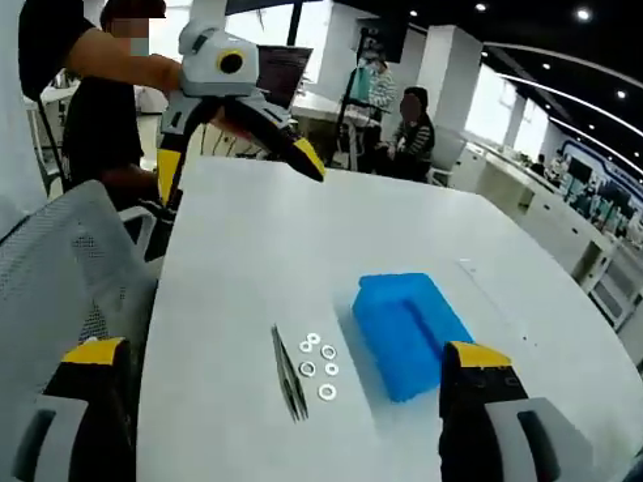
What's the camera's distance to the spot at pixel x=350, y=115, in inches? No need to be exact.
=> Somewhere near 83 in.
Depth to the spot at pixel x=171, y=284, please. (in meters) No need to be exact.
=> I'd estimate 0.33 m.
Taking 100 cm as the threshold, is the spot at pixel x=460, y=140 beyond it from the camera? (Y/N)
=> Y
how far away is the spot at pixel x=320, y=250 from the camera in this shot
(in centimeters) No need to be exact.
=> Looks like 49 cm.
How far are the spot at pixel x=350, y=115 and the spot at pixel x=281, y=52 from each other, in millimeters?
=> Somewhere around 1439 mm.
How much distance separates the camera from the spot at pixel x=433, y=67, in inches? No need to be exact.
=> It's 135 in away.
